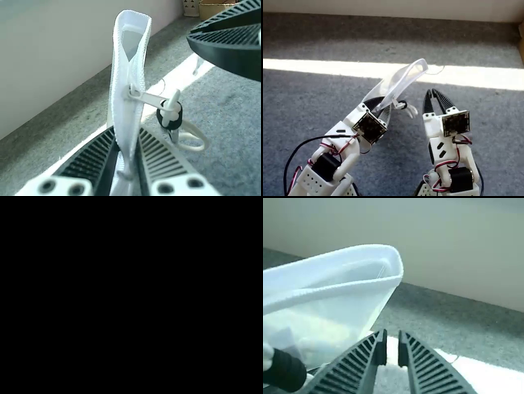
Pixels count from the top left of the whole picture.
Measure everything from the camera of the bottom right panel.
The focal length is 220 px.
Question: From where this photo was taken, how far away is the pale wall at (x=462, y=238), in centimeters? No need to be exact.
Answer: 42 cm

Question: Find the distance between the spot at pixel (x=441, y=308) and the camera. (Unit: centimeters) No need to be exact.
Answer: 44 cm

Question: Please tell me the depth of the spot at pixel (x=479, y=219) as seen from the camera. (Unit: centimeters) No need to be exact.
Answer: 40 cm

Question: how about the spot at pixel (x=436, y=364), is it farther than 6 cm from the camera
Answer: yes

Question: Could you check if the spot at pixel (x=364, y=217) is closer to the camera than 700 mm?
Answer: yes

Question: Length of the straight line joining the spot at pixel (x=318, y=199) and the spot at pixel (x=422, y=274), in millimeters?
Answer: 267 mm

